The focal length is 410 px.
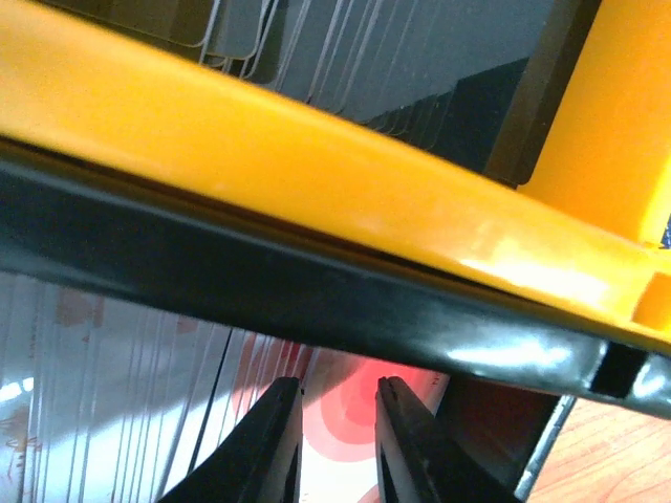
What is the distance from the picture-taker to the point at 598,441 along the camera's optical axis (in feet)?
0.551

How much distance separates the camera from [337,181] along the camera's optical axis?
3.9 cm

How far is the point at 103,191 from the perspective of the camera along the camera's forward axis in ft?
0.115

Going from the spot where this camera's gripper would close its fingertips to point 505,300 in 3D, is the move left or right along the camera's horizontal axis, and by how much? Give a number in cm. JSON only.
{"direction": "right", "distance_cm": 1.9}

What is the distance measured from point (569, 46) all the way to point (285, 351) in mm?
110

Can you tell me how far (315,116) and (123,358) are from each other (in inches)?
3.39

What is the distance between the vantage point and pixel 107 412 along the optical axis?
10.0 cm

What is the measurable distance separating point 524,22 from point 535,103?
0.020 m

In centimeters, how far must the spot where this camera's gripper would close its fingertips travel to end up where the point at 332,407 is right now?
1.8

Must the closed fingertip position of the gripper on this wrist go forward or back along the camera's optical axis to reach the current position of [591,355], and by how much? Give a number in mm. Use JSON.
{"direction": "back", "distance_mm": 43}

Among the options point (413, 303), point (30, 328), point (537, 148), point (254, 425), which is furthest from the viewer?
point (537, 148)

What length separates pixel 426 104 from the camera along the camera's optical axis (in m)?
0.099

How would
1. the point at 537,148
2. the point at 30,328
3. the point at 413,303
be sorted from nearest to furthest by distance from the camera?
1. the point at 413,303
2. the point at 30,328
3. the point at 537,148

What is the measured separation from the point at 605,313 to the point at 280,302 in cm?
4.3

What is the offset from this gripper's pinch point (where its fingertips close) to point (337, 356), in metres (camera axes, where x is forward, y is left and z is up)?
(0.014, 0.000, 0.007)

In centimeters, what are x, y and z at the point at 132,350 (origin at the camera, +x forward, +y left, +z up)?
(9.8, 4.8, -2.3)

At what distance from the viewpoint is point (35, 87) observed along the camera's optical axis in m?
0.032

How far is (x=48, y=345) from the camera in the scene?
0.092 meters

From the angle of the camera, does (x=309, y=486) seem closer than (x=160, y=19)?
No

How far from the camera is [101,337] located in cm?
9.5

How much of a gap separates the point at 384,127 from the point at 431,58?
0.78 inches

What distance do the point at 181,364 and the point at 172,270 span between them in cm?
7.3

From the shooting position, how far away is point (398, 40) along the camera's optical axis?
0.093 meters

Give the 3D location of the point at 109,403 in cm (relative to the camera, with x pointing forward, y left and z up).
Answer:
(10.0, 5.5, -3.7)

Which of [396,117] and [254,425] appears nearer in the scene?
[254,425]

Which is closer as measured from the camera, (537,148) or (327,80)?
(327,80)

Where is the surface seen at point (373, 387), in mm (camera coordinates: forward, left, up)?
(114, -12, -37)
